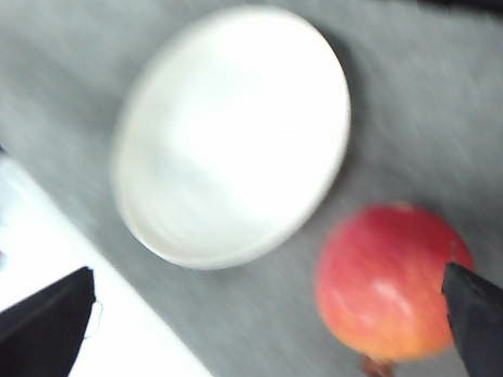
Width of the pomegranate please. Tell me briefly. I'd say 7.7 centimetres.
